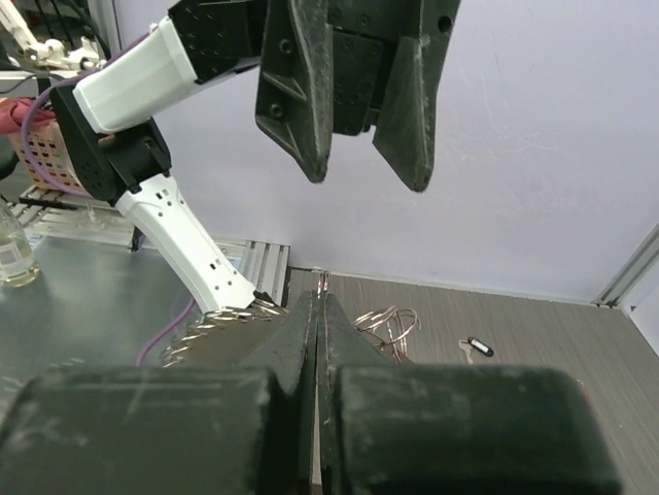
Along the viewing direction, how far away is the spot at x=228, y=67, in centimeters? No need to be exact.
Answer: 30 centimeters.
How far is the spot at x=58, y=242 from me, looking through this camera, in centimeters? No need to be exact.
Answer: 76 centimeters.
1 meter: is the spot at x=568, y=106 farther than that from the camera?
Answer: No.
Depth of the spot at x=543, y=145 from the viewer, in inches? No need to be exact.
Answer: 27 inches.
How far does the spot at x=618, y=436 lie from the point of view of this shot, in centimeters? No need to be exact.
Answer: 62 centimeters.
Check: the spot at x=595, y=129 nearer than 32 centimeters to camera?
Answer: No.
